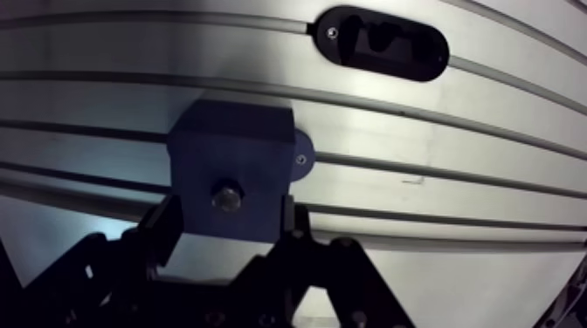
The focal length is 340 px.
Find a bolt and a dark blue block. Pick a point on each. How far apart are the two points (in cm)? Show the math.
Bolt: pixel (227, 197), depth ≈ 19.7 cm
Dark blue block: pixel (231, 142), depth ≈ 19.0 cm
Gap in the image plane ≈ 3.2 cm
Depth gap = 19.7 - 19.0 = 0.7 cm
Straight-line distance = sqrt(gap in the image plane^2 + depth gap^2) = sqrt(3.2^2 + 0.7^2) = 3.3 cm
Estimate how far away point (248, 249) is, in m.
0.304
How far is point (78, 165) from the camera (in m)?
0.269
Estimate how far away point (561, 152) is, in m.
0.276
